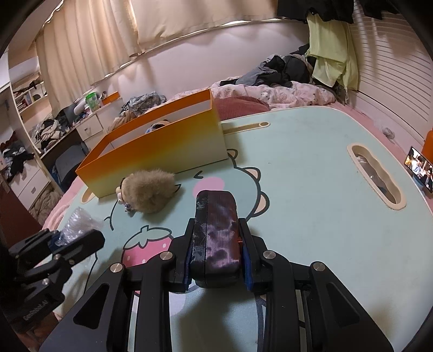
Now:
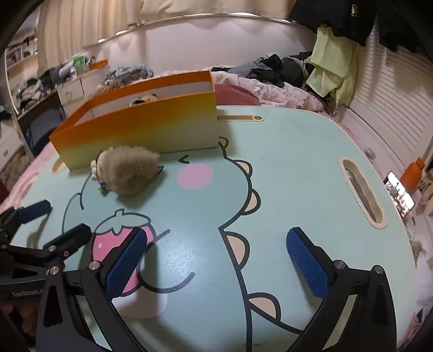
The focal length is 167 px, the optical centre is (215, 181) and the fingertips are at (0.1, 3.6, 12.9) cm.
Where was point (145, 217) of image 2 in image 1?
[166, 230]
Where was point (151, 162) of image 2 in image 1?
[167, 181]
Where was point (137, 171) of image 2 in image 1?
[154, 190]
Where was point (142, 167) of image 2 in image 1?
[159, 186]
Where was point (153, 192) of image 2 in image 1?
[173, 208]
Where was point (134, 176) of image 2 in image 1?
[153, 195]
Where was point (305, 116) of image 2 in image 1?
[311, 112]
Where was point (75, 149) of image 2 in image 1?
[101, 179]
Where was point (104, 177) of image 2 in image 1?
[128, 199]
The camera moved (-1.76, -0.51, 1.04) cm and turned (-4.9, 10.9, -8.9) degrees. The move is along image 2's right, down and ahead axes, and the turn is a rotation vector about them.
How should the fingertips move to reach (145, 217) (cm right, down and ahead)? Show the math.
Same point in image 1: (166, 230)
Lens distortion: too large to triangulate
Depth ≈ 11.1 cm
Right of the camera ≈ -5.1 cm
Down from the camera ≈ 2.6 cm
Offset = (right, down, depth) − fingertips = (-5.1, 2.6, 11.1) − (0.1, 3.6, 12.9) = (-5.2, -1.0, -1.8) cm
Is that point where the fingertips would close? no
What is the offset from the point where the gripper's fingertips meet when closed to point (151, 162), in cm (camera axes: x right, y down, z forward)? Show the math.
Same point in image 1: (167, 181)
Lens distortion: too large to triangulate
Depth ≈ 13.6 cm
Right of the camera ≈ -5.5 cm
Down from the camera ≈ -1.6 cm
Offset = (right, down, depth) − fingertips = (-5.5, -1.6, 13.6) − (0.1, 3.6, 12.9) = (-5.6, -5.2, 0.7) cm
Is that point where the fingertips would close? no
